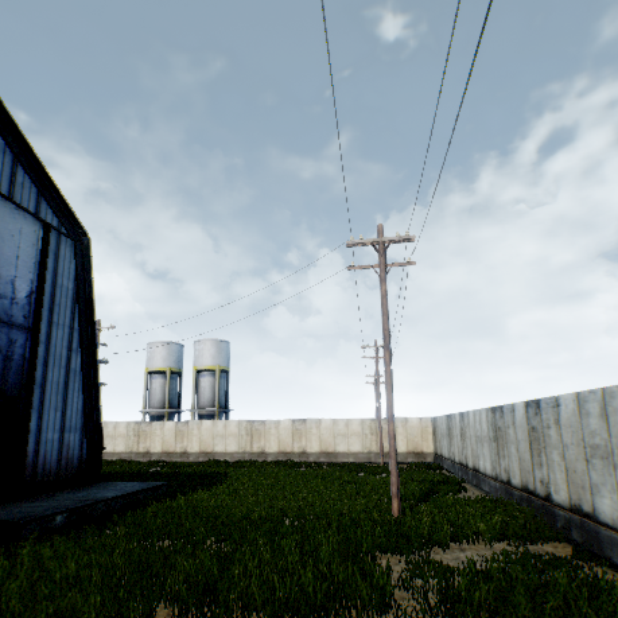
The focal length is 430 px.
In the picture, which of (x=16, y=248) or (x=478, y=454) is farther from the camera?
(x=478, y=454)

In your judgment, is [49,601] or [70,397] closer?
[49,601]

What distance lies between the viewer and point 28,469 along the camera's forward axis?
15.1 m

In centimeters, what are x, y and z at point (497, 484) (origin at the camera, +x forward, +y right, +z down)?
(1710, 752, 709)

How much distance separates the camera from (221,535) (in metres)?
10.9

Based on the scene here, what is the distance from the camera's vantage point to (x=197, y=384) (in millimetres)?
46611

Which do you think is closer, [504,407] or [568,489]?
[568,489]

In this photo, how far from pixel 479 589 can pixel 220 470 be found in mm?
23201

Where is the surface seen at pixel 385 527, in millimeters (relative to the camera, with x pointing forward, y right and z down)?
(11442, 2081, 6012)

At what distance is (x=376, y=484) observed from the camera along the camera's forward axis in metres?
19.3

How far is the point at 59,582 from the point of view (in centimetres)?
724

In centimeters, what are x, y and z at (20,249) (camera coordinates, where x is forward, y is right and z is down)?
(1584, -1078, -214)

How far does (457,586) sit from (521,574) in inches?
53.4

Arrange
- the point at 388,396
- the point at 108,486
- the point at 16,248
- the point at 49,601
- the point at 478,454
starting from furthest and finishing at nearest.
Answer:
the point at 478,454 > the point at 108,486 > the point at 16,248 > the point at 388,396 > the point at 49,601

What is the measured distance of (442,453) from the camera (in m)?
30.8

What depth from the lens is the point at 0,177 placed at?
1530cm

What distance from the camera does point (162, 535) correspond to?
36.9 feet

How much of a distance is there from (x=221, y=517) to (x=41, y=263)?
11930 millimetres

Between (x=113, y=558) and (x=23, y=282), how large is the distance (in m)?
11.8

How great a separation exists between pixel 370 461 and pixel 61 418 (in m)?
25.6

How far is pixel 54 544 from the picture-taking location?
9623 millimetres

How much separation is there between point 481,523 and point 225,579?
7319mm

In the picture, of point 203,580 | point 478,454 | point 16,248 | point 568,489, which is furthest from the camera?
point 478,454
